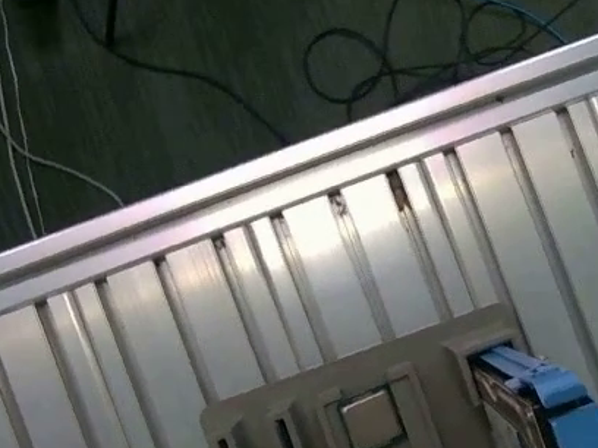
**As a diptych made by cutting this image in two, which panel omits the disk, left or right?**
Left.

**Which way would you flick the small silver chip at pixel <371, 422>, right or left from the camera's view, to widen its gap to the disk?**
Left.

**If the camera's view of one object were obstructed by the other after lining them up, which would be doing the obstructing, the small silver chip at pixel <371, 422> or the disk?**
The disk.

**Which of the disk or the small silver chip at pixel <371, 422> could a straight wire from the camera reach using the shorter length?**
The disk.

